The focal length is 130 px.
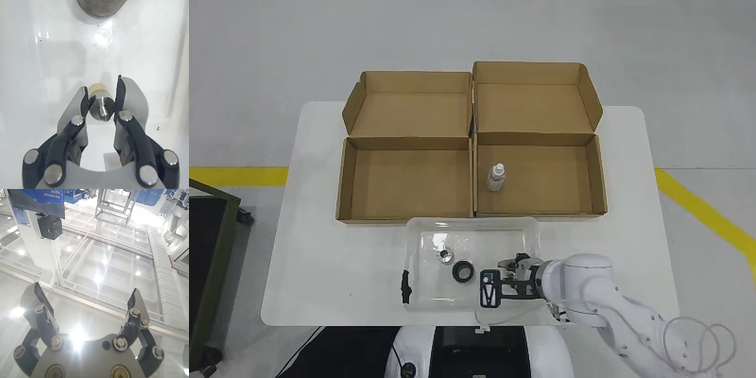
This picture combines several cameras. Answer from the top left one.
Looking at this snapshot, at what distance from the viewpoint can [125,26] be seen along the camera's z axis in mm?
134

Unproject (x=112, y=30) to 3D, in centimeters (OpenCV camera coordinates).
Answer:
(1.9, -7.1, 13.4)

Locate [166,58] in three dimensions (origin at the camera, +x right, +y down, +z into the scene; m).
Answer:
(0.089, -0.045, 0.147)

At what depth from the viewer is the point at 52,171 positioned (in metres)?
0.060

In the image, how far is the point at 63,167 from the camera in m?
0.062

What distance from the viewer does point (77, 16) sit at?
129 mm

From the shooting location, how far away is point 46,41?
13.6 centimetres

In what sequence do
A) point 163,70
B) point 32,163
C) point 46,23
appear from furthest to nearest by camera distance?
point 163,70
point 46,23
point 32,163

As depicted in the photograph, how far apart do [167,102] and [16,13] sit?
20.1 cm

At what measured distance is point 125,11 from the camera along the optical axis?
128 mm

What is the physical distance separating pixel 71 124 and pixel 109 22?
0.112 metres

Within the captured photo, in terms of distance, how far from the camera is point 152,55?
14.5 cm

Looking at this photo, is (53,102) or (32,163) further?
(53,102)

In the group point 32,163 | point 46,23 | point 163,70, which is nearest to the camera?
point 32,163

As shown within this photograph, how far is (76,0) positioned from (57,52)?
2.24 inches

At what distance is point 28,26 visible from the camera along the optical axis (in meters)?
0.128

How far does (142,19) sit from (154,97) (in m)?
0.100

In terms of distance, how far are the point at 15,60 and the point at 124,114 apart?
118mm

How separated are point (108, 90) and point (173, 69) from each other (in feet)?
0.294

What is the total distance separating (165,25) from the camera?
0.440 feet

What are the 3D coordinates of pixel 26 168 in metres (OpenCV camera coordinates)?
(-0.035, 0.038, 0.069)

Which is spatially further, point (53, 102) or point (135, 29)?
point (53, 102)

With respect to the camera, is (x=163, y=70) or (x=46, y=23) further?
(x=163, y=70)
